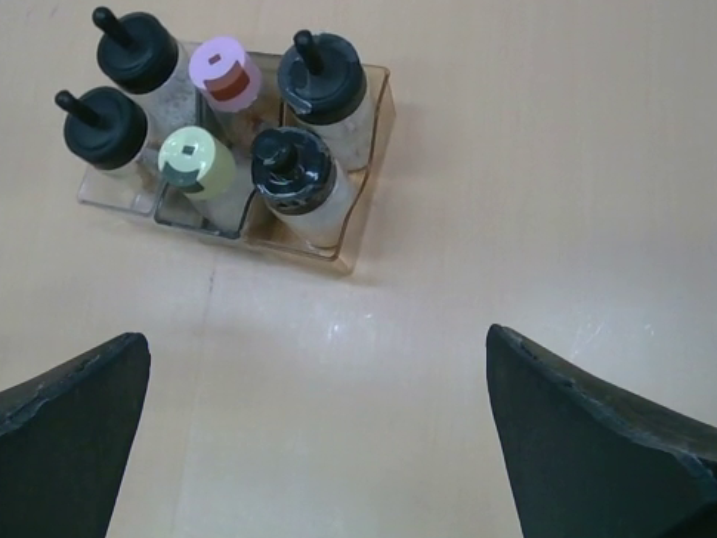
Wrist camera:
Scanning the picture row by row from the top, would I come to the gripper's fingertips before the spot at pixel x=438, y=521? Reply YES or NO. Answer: YES
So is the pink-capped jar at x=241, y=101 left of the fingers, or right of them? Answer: left
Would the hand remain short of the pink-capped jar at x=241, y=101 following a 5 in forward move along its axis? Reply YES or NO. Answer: YES
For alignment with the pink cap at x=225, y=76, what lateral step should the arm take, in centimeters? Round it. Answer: left: 7 cm
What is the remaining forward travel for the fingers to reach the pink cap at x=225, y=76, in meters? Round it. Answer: 0.30 m
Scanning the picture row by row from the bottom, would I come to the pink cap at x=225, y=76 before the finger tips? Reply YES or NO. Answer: NO
